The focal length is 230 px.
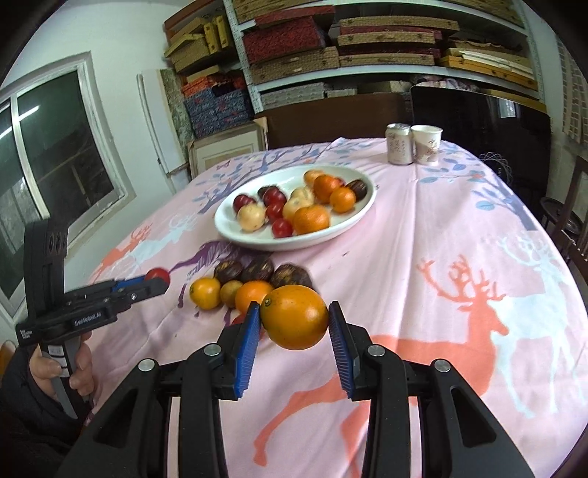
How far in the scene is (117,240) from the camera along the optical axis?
3.477 ft

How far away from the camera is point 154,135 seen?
118.9 centimetres

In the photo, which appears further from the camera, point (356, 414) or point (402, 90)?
point (402, 90)

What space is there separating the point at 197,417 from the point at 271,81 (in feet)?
4.854

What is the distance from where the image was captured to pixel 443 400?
1.80 inches

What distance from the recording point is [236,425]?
0.423 feet

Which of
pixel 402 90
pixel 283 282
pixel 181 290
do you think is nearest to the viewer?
pixel 283 282

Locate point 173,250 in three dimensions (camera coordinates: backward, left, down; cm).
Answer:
(-36.6, 21.9, -0.1)

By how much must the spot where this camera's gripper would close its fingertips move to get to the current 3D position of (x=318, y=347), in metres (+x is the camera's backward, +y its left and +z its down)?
(-0.045, -0.018, 0.043)

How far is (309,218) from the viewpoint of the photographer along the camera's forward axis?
262mm

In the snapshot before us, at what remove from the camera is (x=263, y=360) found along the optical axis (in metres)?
0.175

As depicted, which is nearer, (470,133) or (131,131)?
(470,133)

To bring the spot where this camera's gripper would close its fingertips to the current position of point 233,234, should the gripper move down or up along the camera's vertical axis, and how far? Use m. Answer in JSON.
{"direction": "up", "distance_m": 0.057}

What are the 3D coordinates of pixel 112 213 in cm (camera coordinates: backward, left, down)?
(-103.1, 111.3, -22.9)

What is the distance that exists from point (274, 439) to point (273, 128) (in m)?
1.431

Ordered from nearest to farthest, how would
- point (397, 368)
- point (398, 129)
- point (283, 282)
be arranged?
point (397, 368) < point (283, 282) < point (398, 129)

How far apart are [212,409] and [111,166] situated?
5.300 ft

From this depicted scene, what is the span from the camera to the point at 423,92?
0.784m

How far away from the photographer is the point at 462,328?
14.7cm

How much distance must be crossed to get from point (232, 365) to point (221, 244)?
0.952 feet

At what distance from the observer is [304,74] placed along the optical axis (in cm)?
99.8

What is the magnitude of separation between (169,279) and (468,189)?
45.8 centimetres

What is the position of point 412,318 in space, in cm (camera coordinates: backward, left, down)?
(-17.1, -10.1, 5.9)

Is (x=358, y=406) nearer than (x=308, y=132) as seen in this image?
Yes

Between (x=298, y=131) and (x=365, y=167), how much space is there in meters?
0.914

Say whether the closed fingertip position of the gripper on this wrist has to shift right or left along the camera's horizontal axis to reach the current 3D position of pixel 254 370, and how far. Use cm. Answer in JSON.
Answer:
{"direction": "left", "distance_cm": 3.6}

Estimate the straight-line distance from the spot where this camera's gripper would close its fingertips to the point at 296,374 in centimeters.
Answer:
6.8
